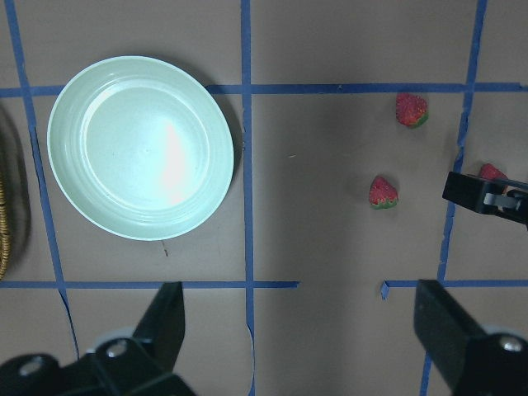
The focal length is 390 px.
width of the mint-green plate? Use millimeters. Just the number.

196

